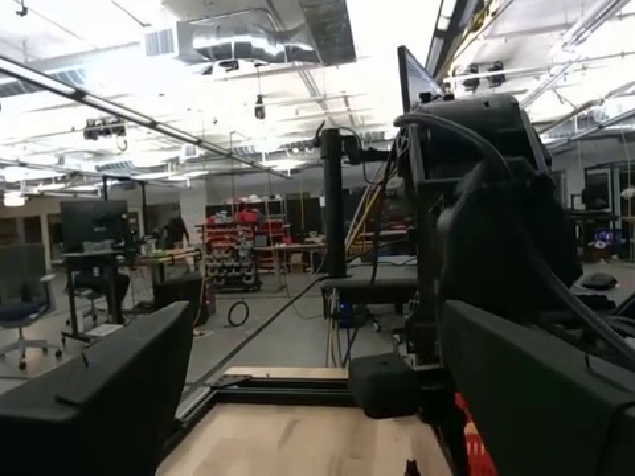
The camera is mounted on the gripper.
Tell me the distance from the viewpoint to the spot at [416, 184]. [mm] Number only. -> 283
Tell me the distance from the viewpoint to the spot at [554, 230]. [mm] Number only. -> 221
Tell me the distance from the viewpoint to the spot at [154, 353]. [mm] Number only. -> 79
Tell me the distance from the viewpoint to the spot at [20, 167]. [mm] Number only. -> 5161
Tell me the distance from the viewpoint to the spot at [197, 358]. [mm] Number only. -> 3453
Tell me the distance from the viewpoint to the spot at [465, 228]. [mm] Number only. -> 227
